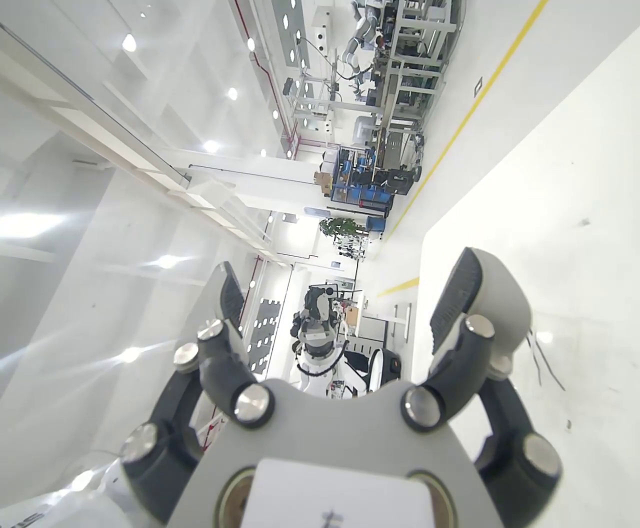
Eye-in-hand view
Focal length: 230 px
The image puts the spot at pixel (444,14) at a depth of 292 cm.
The estimated distance from the spot at pixel (444,14) to the spot at pixel (126,372) is 819 cm.
In this image, the depth of the spot at pixel (267,66) is roughly 630 cm.
In terms of distance to the camera, between the spot at pixel (126,372) and the spot at pixel (416,261) the larger belongs to the spot at pixel (126,372).
Comparing the spot at pixel (312,330) with the spot at pixel (456,15), the nearer to the camera is the spot at pixel (312,330).
Measured from the camera, the spot at pixel (186,43) is 472 cm away.
The distance from the spot at pixel (186,43) to the spot at pixel (456,15) is 525 cm.
The spot at pixel (416,261) and the spot at pixel (267,66) are 697 cm apart.
